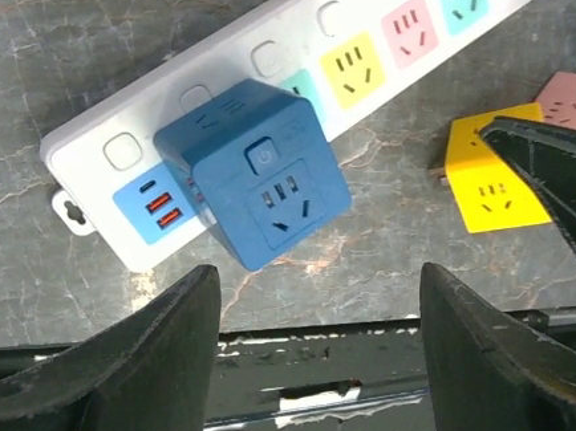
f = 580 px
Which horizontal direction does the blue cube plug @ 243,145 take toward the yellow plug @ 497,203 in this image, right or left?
Right.
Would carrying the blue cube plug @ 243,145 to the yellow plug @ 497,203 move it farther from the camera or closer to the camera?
Farther.
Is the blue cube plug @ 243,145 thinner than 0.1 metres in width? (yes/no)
Yes.
